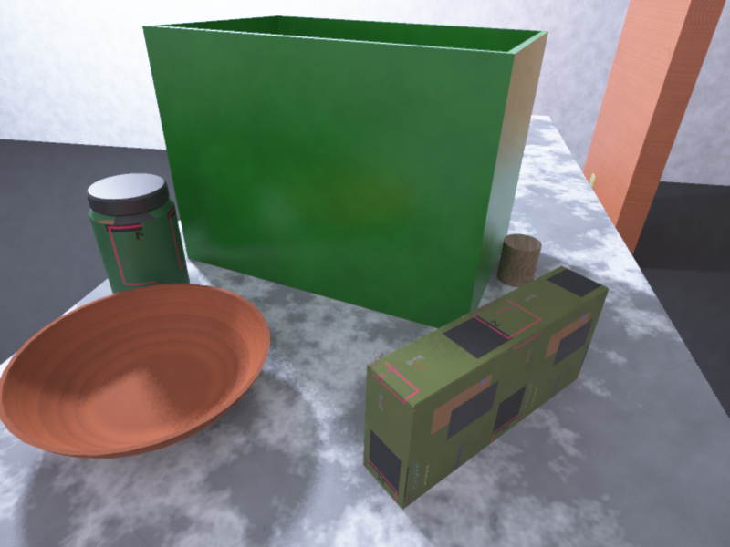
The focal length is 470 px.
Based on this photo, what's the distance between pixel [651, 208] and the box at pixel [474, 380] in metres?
Approximately 2.705 m.

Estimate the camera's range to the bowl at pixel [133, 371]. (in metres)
Roughly 0.352 m from the viewpoint.

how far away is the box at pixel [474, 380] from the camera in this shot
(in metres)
About 0.253 m from the camera.

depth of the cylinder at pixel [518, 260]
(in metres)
0.456 m or so.

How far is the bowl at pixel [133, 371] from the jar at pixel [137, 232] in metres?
0.111 m or so.

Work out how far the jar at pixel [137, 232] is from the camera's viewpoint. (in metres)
Looks like 0.383 m.

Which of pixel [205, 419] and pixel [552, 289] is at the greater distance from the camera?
Pixel [552, 289].

